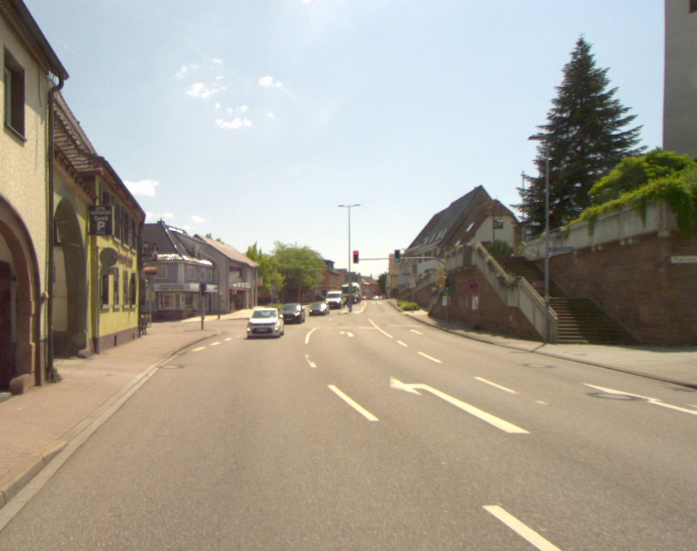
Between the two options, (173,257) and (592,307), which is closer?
(592,307)

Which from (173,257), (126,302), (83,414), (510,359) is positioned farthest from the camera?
(173,257)

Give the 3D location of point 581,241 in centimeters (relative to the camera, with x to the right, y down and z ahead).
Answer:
(980, -141, 2785)

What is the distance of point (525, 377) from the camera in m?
13.7

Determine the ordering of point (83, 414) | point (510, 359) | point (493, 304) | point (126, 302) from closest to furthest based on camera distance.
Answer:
point (83, 414), point (510, 359), point (126, 302), point (493, 304)

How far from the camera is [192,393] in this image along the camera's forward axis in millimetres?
9567

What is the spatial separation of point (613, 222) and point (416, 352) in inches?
420

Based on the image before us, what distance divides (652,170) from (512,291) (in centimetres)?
858

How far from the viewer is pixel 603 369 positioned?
15.5 metres

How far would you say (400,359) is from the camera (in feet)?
53.8

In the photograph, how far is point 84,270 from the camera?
13646 mm

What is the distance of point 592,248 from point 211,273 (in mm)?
45148

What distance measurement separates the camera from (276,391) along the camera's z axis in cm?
1020

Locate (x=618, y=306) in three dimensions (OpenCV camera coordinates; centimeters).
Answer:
(1026, 140, 2528)

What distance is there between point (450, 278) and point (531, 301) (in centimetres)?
1865

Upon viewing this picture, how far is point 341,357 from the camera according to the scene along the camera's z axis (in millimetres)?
16680

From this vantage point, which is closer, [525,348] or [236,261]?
[525,348]

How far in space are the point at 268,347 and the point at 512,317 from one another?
1412cm

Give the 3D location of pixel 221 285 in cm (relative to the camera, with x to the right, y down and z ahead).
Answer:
(-1354, 106, 5337)

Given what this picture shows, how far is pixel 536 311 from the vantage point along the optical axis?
25.6 metres

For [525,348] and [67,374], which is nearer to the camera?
[67,374]

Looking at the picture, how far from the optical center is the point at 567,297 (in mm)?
29986

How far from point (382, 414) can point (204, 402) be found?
2.98 m
